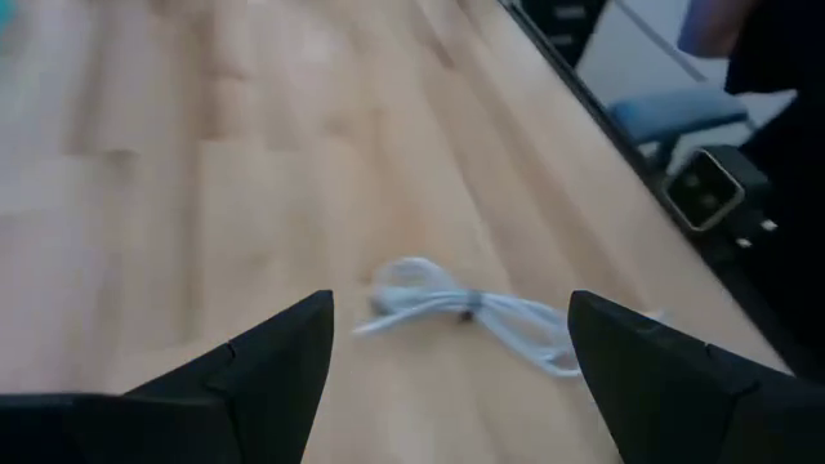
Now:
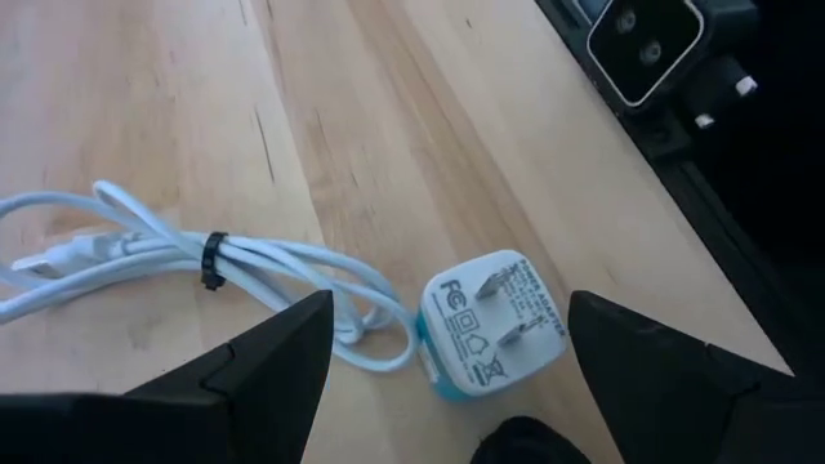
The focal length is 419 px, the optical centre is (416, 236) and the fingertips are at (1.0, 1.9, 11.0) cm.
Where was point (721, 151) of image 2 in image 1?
[756, 261]
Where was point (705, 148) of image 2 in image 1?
[746, 259]
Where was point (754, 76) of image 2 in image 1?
[773, 220]
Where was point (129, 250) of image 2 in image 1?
[431, 296]
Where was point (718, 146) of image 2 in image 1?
[754, 258]
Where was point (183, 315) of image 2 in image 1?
[446, 339]
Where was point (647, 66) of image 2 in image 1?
[706, 208]
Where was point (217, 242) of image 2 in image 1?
[478, 296]
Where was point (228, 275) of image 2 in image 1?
[484, 317]
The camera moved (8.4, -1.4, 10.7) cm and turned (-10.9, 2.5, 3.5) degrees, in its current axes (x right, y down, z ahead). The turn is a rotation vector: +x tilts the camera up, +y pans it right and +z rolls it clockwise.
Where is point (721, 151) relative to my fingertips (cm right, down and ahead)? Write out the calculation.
Match in image 1: (756, 261)
Lens distortion: small, but the shift is too small to rely on once the turn is undone
Estimated depth ≈ 17.0 cm
Right of the camera = (x − centre x) × depth ÷ focal length = (721 − 416) × 17.0 ÷ 419 = 12.4 cm
Down from the camera = (y − centre y) × depth ÷ focal length = (151 − 236) × 17.0 ÷ 419 = -3.4 cm
From the fingertips = (right, down, depth) − fingertips = (12.4, -3.4, 17.0) − (1.0, 1.9, 11.0) = (11.4, -5.3, 6.0) cm
Would closing now pinch that exact spot? no
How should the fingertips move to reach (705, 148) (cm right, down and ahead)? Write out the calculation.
Match in image 1: (746, 259)
Lens distortion: small, but the shift is too small to rely on once the turn is undone
Estimated depth ≈ 17.2 cm
Right of the camera = (x − centre x) × depth ÷ focal length = (705 − 416) × 17.2 ÷ 419 = 11.9 cm
Down from the camera = (y − centre y) × depth ÷ focal length = (148 − 236) × 17.2 ÷ 419 = -3.6 cm
From the fingertips = (right, down, depth) − fingertips = (11.9, -3.6, 17.2) − (1.0, 1.9, 11.0) = (10.9, -5.5, 6.2) cm
Would closing now pinch that exact spot? no
